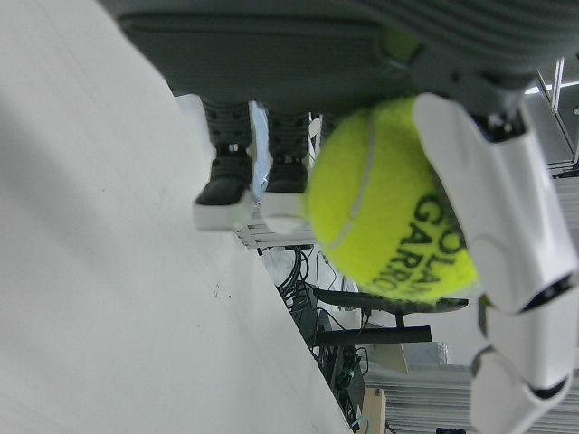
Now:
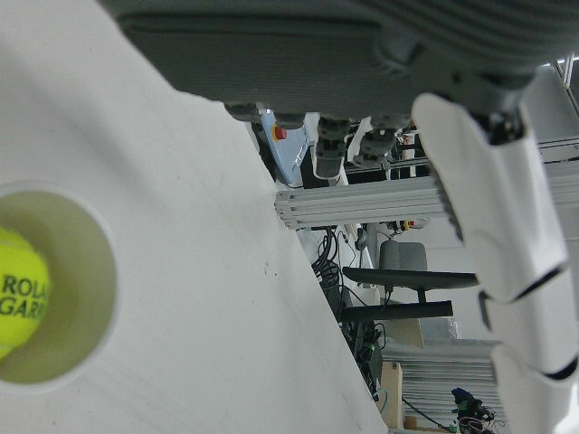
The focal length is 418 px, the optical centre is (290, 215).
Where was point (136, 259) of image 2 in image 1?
[38, 279]
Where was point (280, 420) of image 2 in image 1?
out of view
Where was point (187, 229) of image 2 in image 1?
[113, 246]
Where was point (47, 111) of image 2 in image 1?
out of view
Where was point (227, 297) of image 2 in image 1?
[164, 322]
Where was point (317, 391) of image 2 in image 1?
[280, 423]
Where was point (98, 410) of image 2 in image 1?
out of view
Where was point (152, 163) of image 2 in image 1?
[67, 173]
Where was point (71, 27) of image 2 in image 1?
out of view
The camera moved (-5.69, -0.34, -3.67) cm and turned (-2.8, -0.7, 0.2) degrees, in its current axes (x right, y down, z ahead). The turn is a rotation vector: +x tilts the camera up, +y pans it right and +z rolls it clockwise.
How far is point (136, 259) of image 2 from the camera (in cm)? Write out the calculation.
Same point in image 1: (38, 279)
Lens distortion: small
Without the rotation = (38, 279) rotated by (2.8, 0.7, -0.2) degrees = (47, 259)
Shift in x = 47 − 136 = -89 px
Pixels from centre = 47 − 290 = -243 px
Depth = (focal length × move right − pixels from centre × move ahead) / shift = (418 × (-5.69) − (-243) × (-3.67)) / (-89) = (-2378.42 − 891.81) / (-89) = -3270.23 / (-89) = 36.7 cm
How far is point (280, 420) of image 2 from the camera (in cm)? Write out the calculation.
Same point in image 1: out of view, so can't triangulate
Depth ≈ 62.1 cm
